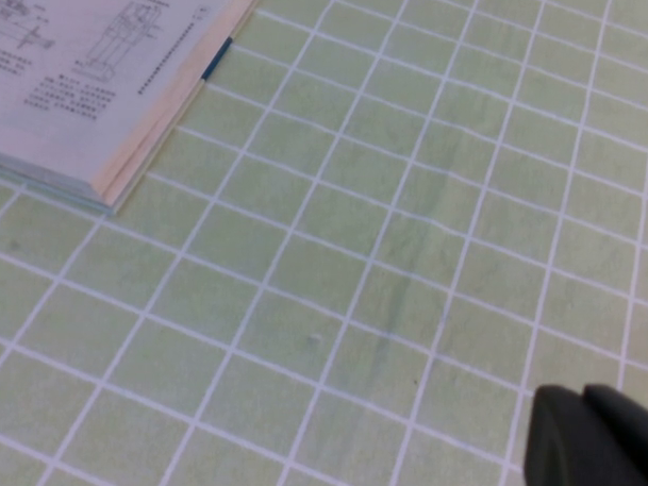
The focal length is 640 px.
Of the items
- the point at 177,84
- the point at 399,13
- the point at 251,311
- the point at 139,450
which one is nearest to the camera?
the point at 139,450

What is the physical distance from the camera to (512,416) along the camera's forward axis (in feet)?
1.068

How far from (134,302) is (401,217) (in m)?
0.159

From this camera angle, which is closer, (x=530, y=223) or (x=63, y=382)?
(x=63, y=382)

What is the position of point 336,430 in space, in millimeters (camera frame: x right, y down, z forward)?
(6, 90, 308)

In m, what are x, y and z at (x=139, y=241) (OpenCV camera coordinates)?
(-0.098, -0.001, 0.345)

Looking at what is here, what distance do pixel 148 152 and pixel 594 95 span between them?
0.313 m

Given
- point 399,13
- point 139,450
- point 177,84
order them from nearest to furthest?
point 139,450, point 177,84, point 399,13

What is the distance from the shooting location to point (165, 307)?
0.328m

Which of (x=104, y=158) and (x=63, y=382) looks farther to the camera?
(x=104, y=158)

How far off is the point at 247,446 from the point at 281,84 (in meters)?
0.237

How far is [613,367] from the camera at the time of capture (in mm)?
350

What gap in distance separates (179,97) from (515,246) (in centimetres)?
21.9

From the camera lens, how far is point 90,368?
30.5 cm

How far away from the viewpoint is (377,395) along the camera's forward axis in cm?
32.0

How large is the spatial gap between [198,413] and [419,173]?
7.84 inches

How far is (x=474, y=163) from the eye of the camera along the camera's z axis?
416 mm

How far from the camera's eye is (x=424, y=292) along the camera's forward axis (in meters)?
0.356

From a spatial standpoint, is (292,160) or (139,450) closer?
(139,450)

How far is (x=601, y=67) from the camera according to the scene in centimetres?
48.6

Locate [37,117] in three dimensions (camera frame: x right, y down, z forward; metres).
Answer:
(-0.155, -0.068, 0.354)

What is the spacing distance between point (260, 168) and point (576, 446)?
31.3 centimetres

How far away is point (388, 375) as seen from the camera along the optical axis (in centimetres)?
32.7
